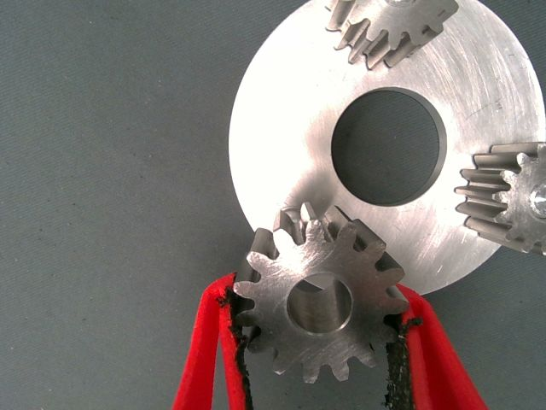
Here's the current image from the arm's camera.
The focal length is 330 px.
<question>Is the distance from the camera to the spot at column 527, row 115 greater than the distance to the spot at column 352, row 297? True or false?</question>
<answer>True</answer>
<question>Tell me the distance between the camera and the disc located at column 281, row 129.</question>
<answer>14 centimeters</answer>
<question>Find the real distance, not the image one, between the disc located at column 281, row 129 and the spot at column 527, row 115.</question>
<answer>10 centimeters</answer>
